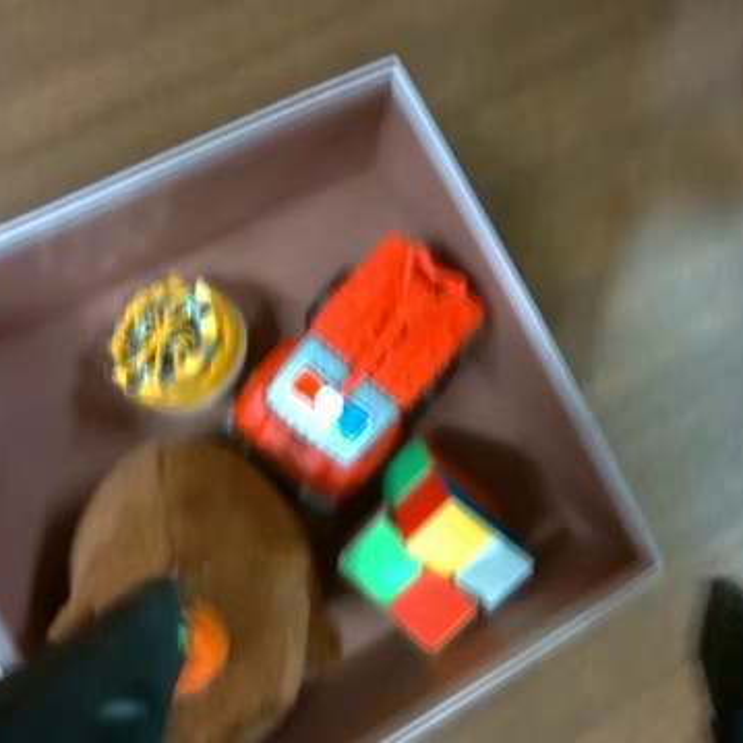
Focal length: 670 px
What is the lateral distance, with direction, from the gripper tips to the colour cube @ column 435, row 563, in centimeters?
left 0.3 cm

would 6 cm of forward travel leave the gripper short of the colour cube @ column 435, row 563
(yes/no)
yes

Side offset from my fingertips to the red toy truck, in centimeters?
left 3.9 cm

The red toy truck — depth, in centimeters?
23.0 cm

